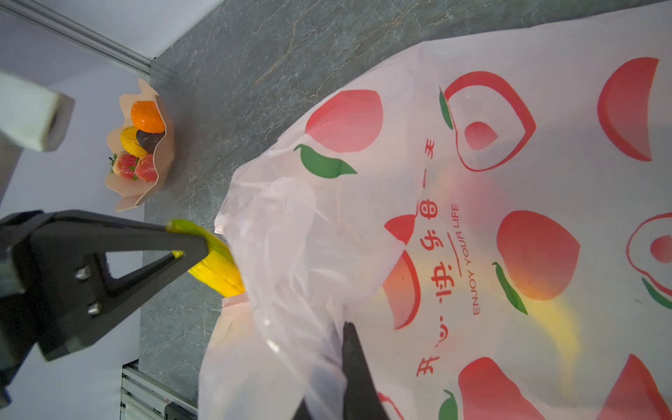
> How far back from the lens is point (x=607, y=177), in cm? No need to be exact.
17
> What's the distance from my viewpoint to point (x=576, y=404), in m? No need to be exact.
0.17
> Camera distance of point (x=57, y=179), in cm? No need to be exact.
49
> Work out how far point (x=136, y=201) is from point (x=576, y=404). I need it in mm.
697
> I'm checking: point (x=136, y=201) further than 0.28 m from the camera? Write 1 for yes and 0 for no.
1
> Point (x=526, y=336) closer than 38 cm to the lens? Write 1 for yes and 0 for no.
1
